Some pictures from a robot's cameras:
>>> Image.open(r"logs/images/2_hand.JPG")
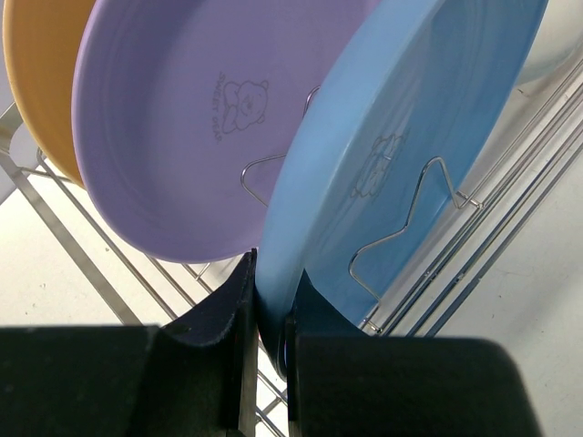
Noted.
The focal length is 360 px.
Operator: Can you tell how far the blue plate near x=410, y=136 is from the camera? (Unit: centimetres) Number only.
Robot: 18.9
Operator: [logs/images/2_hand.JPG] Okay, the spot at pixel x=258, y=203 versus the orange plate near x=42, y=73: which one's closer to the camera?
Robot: orange plate near x=42, y=73
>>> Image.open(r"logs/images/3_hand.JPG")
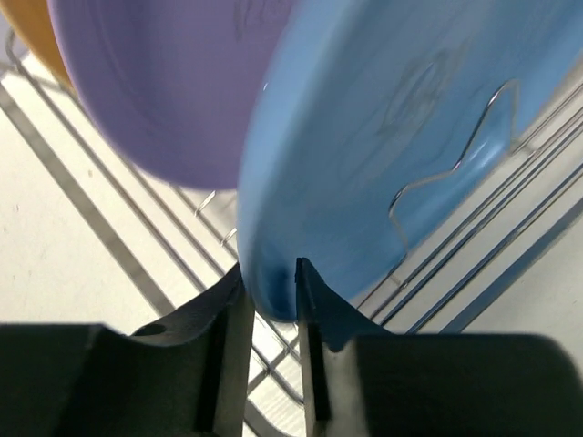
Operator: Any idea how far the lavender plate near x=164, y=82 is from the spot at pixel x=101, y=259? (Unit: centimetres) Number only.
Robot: 18.6
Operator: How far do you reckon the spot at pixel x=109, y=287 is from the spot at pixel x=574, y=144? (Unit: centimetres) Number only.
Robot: 34.3
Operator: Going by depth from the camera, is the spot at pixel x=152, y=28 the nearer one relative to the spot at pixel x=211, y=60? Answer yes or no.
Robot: yes
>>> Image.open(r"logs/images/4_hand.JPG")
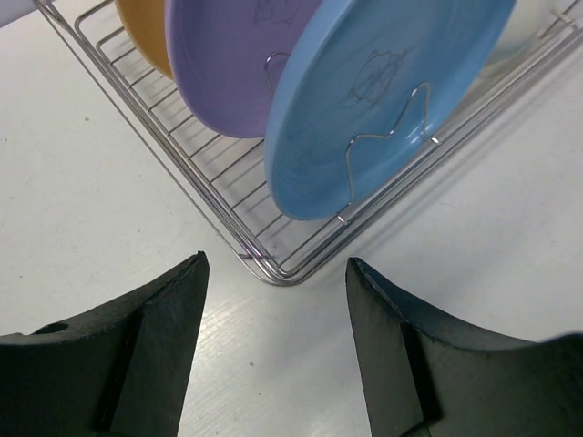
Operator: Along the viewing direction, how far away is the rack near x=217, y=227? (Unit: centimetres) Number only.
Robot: 31.1
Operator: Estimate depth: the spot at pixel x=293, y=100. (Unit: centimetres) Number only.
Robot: 15.5
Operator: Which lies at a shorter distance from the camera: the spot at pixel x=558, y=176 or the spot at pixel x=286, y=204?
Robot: spot at pixel x=286, y=204
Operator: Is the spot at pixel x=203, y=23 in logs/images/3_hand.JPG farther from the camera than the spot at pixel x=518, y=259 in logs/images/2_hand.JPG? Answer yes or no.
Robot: no
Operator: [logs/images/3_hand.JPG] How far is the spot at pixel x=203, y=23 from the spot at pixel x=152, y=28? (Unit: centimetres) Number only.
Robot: 2.3
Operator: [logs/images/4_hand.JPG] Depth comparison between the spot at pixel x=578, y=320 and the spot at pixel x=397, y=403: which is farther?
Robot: spot at pixel x=578, y=320
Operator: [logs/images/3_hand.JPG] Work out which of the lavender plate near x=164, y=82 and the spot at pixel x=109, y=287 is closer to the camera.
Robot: lavender plate near x=164, y=82
